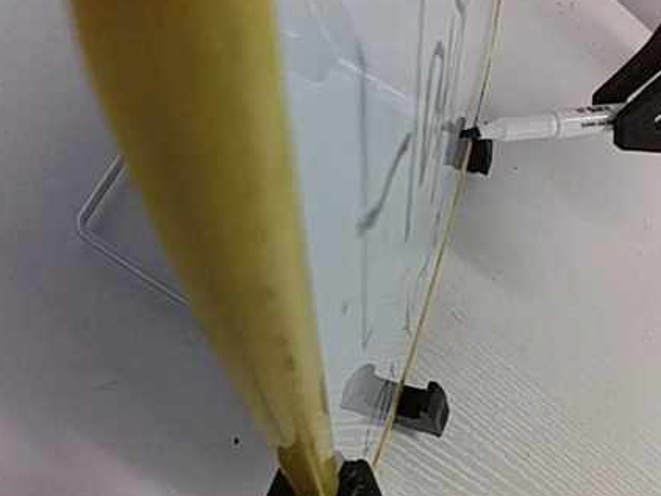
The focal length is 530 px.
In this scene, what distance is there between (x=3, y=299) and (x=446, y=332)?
0.197m

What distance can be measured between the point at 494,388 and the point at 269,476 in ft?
0.381

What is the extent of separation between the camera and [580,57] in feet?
1.431

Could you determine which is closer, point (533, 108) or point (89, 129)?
point (89, 129)

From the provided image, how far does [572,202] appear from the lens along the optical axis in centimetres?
32.9

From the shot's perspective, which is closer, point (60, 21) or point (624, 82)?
point (624, 82)

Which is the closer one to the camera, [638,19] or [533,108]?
[533,108]

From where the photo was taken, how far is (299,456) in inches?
2.81

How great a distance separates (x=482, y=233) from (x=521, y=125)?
5.00 inches

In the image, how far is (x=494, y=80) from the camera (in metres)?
0.361

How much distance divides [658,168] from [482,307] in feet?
0.871

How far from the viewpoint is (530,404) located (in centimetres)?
24.7

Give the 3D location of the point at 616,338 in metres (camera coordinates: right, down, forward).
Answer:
(0.173, 0.057, 0.289)

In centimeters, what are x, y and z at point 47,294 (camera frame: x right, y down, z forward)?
(-11.3, 2.0, 19.2)

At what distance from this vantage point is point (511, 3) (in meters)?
0.435

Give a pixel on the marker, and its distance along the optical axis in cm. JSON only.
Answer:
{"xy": [546, 124], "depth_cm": 16.5}

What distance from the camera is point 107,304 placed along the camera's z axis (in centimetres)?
20.0

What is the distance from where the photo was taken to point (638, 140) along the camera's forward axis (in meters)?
0.168
